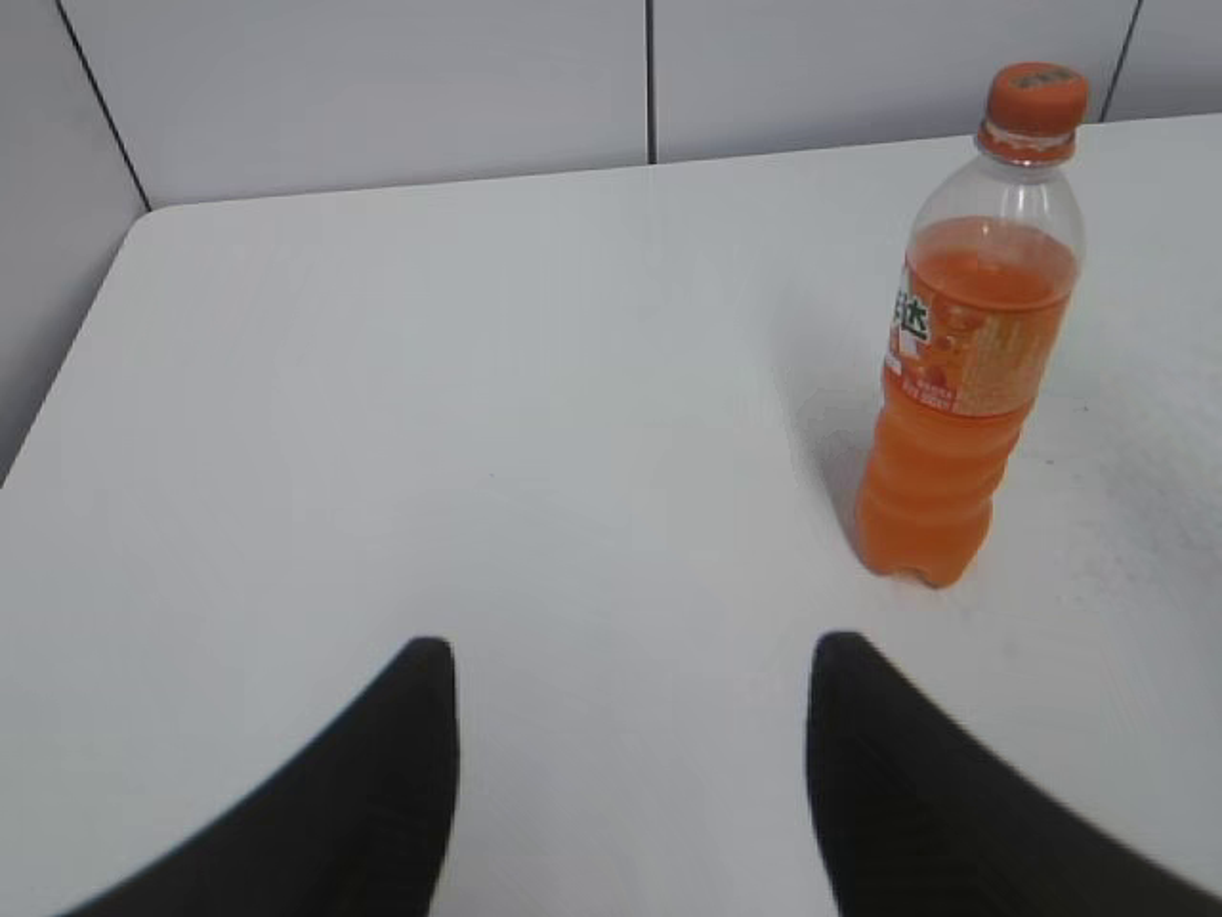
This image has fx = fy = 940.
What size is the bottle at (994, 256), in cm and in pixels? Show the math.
Actual span ~ 22.2 cm
Endpoints: (896, 575), (1053, 66)
Apparent span = sqrt((1053 - 896)**2 + (575 - 66)**2) = 533 px
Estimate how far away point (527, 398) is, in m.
0.54
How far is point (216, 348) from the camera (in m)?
0.58
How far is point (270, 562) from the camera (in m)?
0.46
